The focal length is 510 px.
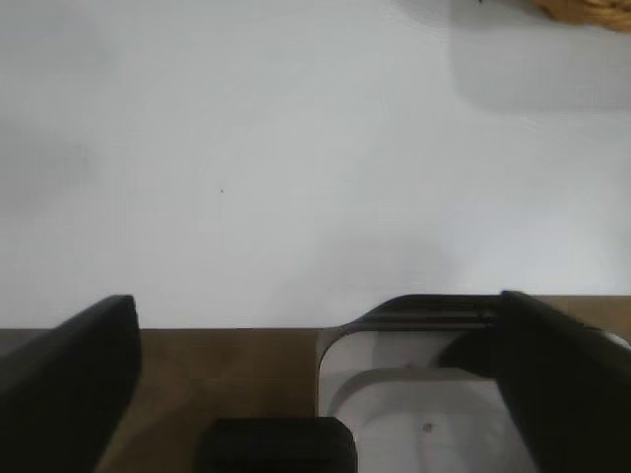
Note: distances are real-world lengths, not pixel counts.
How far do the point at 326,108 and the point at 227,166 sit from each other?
78 millimetres

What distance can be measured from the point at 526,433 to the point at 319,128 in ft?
0.858

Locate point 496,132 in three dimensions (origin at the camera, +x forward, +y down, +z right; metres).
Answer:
(0.349, -0.063, 0.122)

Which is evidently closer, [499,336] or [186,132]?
[499,336]

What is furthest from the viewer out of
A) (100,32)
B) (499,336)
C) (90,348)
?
(100,32)

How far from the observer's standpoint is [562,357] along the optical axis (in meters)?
0.093

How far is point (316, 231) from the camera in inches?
13.73

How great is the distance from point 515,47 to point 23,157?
0.336 meters

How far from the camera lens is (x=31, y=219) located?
33.8 centimetres

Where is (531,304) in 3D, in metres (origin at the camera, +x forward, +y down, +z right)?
(0.108, 0.017, 0.045)

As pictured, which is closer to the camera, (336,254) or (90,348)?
(90,348)

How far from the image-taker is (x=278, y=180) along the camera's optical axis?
0.343 m

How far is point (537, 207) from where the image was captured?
1.170 ft

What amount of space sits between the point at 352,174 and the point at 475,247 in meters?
0.103

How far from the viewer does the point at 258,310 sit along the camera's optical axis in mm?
354

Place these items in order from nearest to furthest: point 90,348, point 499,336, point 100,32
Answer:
point 90,348 → point 499,336 → point 100,32

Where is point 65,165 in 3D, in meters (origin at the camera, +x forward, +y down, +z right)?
(0.334, -0.039, -0.169)

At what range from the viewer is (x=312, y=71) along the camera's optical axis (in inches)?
13.26

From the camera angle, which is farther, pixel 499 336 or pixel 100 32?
pixel 100 32

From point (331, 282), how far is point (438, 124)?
0.432ft

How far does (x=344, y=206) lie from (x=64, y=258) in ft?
0.636

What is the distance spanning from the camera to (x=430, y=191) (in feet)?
1.150

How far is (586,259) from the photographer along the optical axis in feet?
1.190
